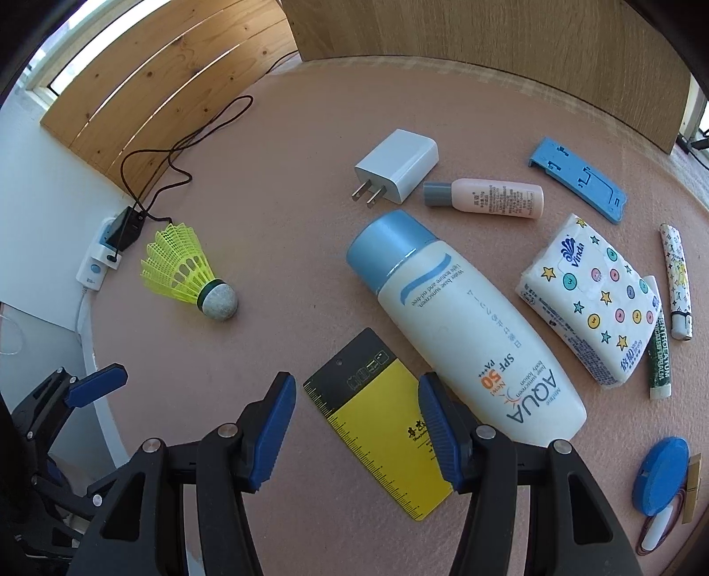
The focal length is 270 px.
Query: Compute the real length of the blue lid near x=395, y=235. I need it in cm.
Result: 4.0 cm
